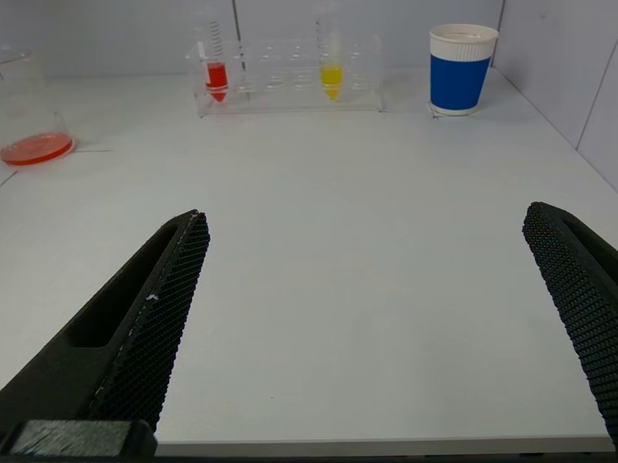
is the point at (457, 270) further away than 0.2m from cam Yes.
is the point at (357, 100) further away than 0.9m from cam No.
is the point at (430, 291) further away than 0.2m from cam Yes.
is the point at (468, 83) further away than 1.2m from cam No.
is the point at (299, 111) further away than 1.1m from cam No.
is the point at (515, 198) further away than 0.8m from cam No.
